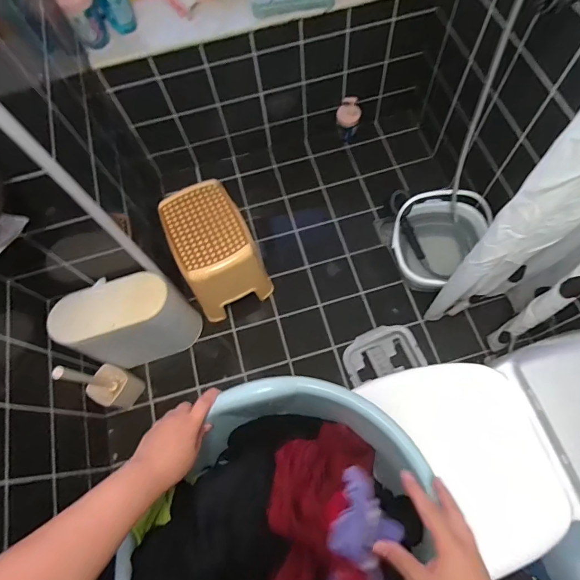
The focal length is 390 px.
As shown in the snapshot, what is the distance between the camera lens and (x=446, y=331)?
155.3 cm

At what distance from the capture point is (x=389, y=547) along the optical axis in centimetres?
44.5

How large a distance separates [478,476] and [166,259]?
1042 millimetres

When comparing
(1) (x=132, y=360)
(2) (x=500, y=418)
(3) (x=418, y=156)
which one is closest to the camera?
(2) (x=500, y=418)

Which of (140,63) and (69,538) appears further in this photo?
(140,63)

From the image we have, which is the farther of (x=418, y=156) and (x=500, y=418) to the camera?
(x=418, y=156)

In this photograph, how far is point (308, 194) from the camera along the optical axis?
1.503 meters

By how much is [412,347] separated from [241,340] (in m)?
0.549

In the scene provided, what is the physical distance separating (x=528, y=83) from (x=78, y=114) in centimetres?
105.9

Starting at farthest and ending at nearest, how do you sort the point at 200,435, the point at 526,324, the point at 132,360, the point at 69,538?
the point at 132,360, the point at 526,324, the point at 200,435, the point at 69,538

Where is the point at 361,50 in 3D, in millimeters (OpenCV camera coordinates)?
(232, -785, 1247)

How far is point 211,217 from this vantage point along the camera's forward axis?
3.807 feet

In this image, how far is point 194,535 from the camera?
1.661 feet

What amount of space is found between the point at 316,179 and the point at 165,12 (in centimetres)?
73.0

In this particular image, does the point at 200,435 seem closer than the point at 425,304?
Yes

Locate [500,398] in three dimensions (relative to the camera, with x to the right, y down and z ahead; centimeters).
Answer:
(41.6, 21.2, 77.7)

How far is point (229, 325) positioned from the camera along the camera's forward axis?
4.329ft

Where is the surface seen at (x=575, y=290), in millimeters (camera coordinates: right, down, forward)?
(590, 0, 802)

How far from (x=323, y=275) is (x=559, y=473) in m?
0.845

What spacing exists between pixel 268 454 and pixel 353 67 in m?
1.246

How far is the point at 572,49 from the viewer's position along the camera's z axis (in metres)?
0.759

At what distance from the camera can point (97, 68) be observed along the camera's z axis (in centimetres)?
107.8

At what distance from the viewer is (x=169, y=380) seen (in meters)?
1.334
